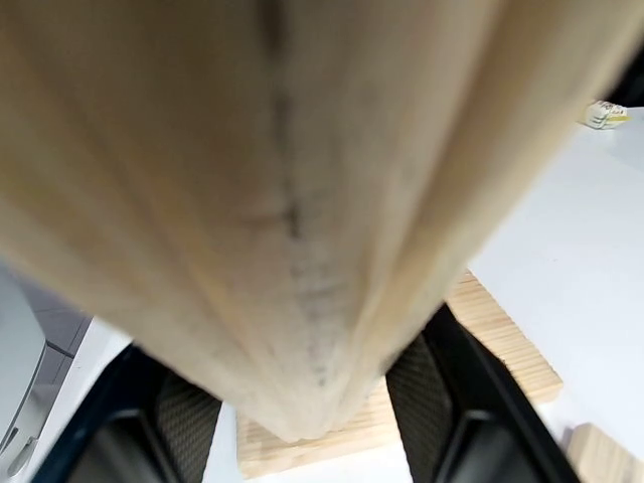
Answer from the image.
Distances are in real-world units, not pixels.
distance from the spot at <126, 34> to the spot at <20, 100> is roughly 0.03 m
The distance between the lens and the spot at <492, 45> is 0.05 m.
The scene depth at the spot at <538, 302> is 0.30 m.
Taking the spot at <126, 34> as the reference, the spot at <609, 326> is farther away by 0.22 m.
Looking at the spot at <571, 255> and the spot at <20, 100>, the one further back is the spot at <571, 255>.
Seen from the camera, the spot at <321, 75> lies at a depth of 0.05 m.
